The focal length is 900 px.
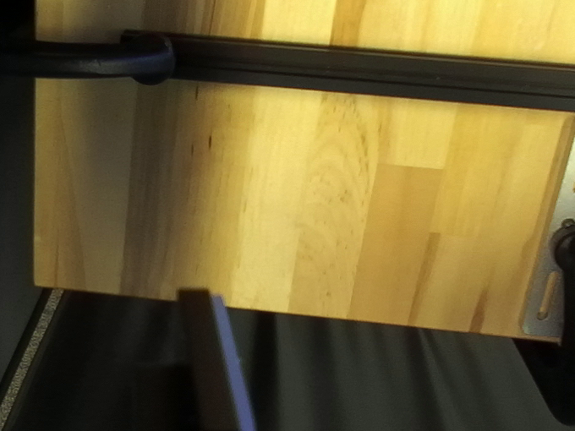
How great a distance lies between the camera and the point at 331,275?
1.758ft

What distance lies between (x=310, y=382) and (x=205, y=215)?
0.852 ft

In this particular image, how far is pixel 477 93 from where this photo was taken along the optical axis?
0.494 meters

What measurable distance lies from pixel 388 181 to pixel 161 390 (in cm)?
39.8

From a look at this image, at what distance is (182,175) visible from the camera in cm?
51.1

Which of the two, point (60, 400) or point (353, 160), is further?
point (60, 400)

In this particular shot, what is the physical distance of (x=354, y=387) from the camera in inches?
29.01

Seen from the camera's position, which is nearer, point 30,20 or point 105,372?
point 30,20

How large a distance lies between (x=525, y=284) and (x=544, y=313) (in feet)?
0.070

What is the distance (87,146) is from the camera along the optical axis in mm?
505

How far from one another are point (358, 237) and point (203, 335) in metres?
0.406

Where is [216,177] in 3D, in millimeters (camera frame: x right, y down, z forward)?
(-40, -21, 513)

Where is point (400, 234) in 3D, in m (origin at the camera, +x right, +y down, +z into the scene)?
(0.061, 0.012, 0.527)

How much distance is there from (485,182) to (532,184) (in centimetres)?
2.3

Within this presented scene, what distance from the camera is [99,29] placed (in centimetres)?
48.1

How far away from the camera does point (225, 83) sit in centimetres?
48.4

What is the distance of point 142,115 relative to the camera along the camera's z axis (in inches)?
19.63

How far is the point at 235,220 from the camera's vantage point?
20.56 inches

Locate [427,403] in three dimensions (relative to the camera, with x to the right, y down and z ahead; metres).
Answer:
(0.109, 0.151, 0.740)

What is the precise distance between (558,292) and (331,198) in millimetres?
137
